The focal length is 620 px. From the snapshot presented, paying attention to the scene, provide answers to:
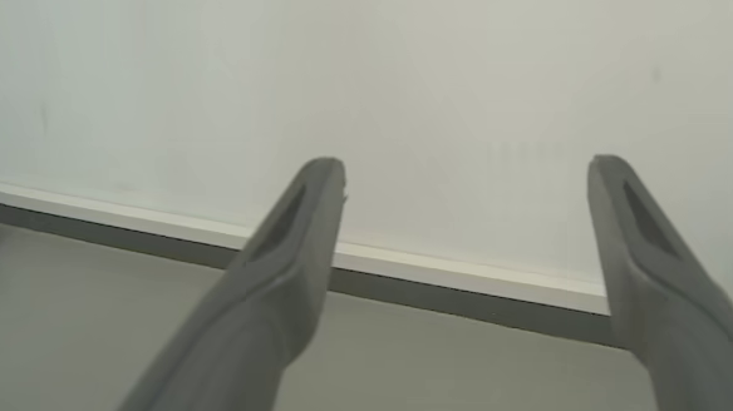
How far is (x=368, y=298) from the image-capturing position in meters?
0.679

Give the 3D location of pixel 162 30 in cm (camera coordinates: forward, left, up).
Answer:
(59.9, 18.7, 16.4)

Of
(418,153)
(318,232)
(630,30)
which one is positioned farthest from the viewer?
(418,153)

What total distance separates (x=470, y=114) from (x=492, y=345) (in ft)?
0.783

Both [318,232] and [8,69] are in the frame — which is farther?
[8,69]

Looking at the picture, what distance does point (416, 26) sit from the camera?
469 mm

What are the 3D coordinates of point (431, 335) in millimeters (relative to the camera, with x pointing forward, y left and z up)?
(623, -65, -130)

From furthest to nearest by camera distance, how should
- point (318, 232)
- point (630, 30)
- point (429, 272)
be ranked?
point (429, 272)
point (630, 30)
point (318, 232)

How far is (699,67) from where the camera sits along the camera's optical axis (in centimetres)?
37.8

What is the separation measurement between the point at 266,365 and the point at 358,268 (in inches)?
22.14

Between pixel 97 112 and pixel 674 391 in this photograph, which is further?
pixel 97 112

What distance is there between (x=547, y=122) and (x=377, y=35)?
0.505 ft

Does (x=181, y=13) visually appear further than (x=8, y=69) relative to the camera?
No

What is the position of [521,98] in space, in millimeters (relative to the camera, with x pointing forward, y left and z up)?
(458, -119, 83)

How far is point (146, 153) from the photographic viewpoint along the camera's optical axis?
2.348 feet

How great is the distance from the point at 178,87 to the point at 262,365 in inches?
23.23

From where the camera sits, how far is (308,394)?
602 millimetres

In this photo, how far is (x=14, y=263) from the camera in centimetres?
86.8

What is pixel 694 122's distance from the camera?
401 mm

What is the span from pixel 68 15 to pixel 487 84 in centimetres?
43.3

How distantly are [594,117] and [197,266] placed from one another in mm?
526

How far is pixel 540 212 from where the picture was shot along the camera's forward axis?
51.1 cm

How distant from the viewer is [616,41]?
1.302 ft
